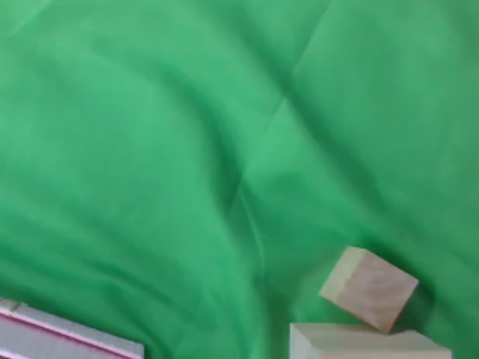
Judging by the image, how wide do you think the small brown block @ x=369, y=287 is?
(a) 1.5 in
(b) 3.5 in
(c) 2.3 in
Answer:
(a) 1.5 in
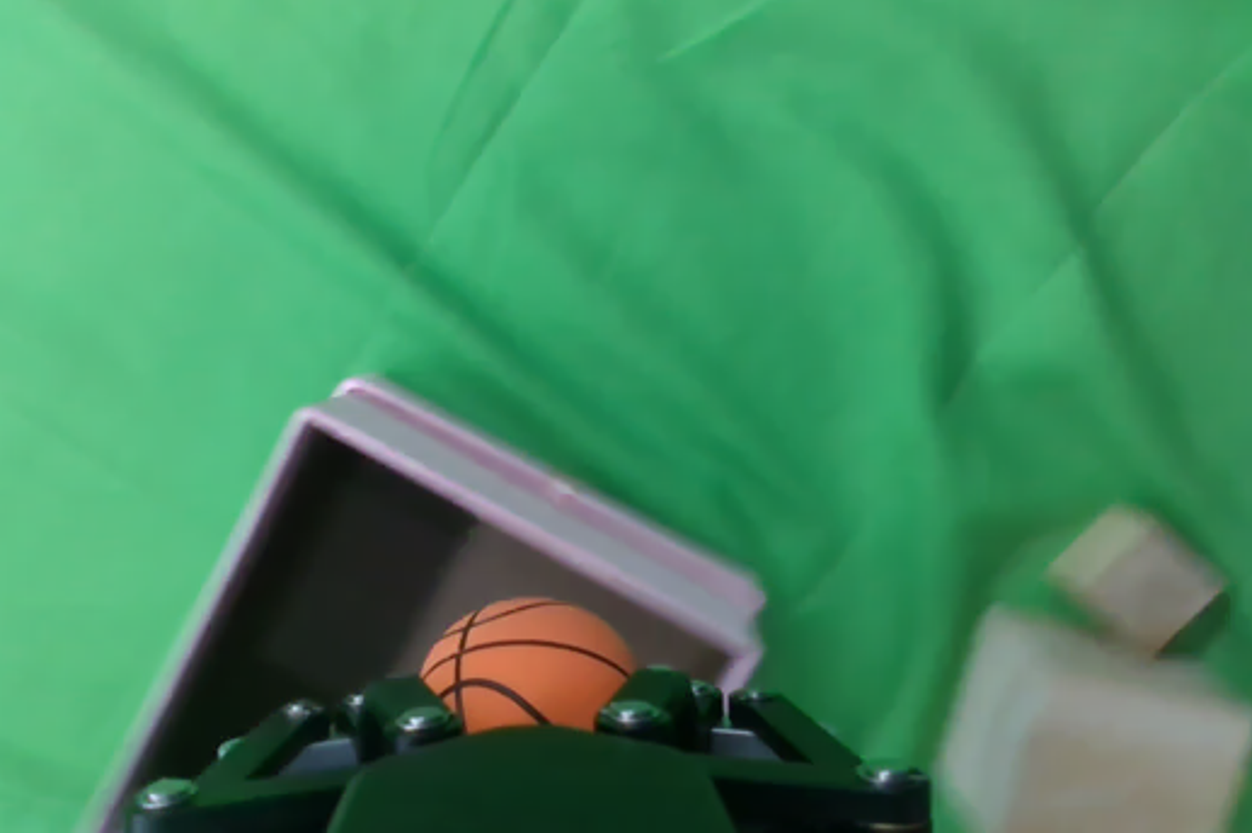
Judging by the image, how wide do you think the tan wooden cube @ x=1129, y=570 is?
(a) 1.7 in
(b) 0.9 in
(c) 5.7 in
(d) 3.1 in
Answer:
(a) 1.7 in
